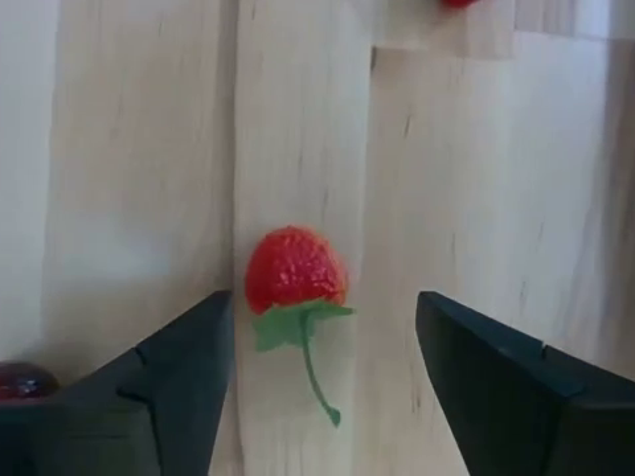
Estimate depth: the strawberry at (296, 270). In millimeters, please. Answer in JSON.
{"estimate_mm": 109}
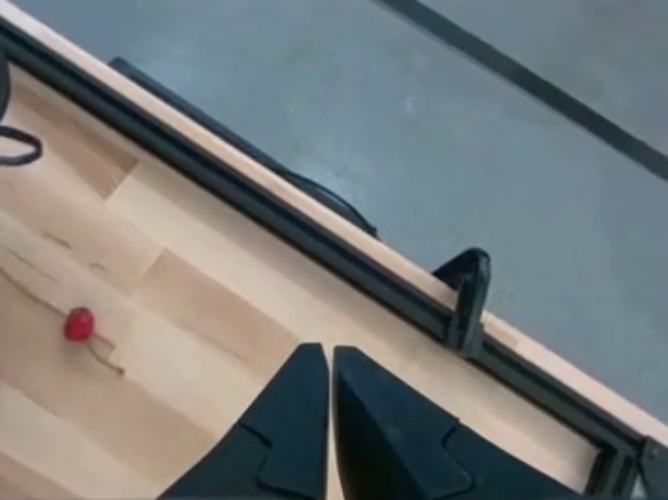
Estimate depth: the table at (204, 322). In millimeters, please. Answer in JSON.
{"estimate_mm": 413}
